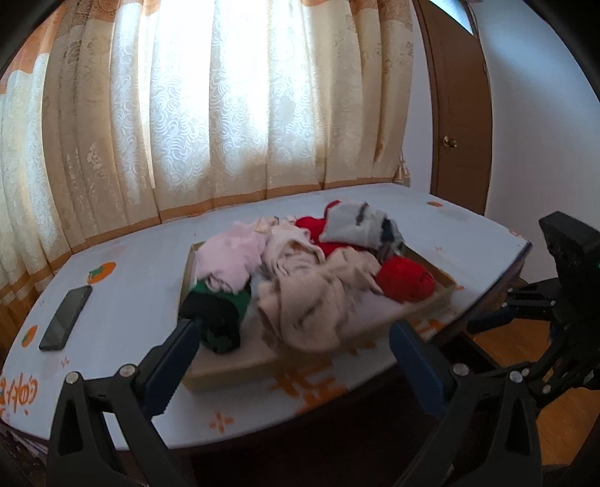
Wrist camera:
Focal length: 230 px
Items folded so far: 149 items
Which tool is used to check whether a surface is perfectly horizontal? A spirit level
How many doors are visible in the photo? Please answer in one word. One
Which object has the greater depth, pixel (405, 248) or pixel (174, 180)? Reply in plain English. Pixel (174, 180) is the more distant one.
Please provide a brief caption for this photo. Pile of fabric items on a tabletop
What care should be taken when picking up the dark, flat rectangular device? Grip it gently by the edges
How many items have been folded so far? A total of 149 items have been folded so far.
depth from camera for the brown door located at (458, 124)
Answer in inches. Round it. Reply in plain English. It's roughly 33 inches from the lens.
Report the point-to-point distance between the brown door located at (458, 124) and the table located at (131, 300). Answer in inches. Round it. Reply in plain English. Around 58 inches.
